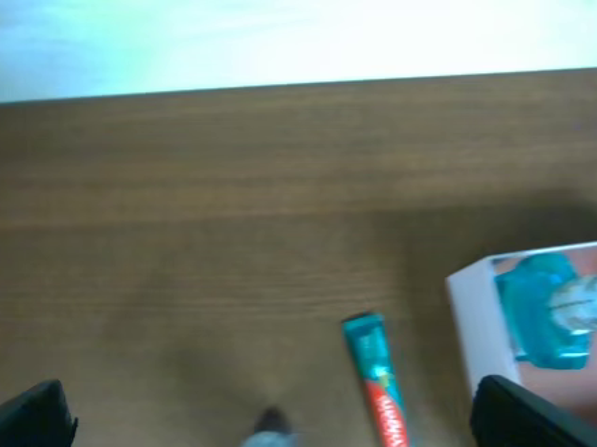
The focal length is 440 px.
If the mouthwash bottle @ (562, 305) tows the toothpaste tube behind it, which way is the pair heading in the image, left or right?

right

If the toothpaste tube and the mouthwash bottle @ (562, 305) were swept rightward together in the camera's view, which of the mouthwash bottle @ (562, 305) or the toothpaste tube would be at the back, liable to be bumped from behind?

the toothpaste tube

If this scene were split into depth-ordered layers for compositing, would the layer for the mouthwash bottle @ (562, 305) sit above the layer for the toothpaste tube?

yes

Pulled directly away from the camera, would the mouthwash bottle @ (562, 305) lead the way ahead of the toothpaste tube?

no

